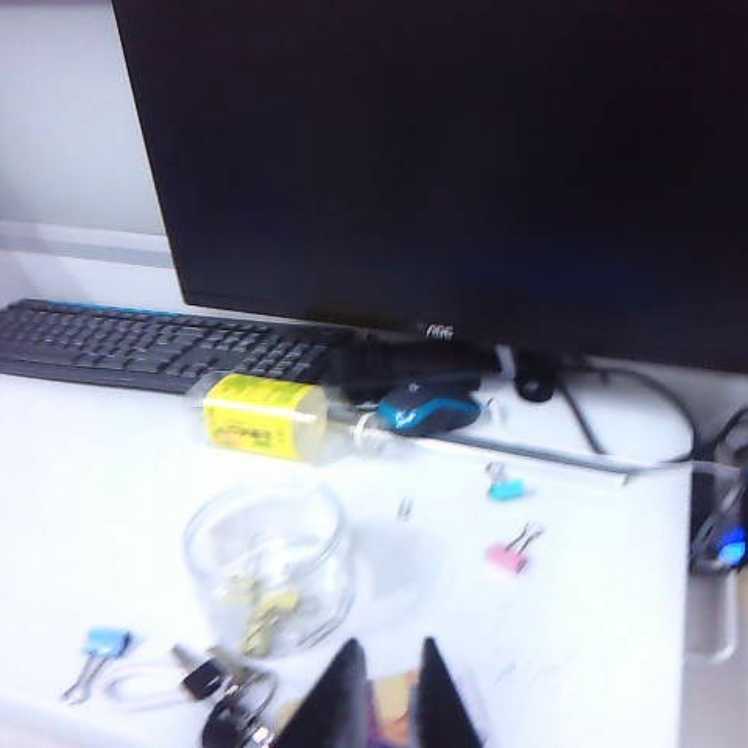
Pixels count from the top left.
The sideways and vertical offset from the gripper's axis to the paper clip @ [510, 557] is 0.036 meters to the right and 0.288 meters down.
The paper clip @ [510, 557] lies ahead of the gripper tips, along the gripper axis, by 0.294 meters.
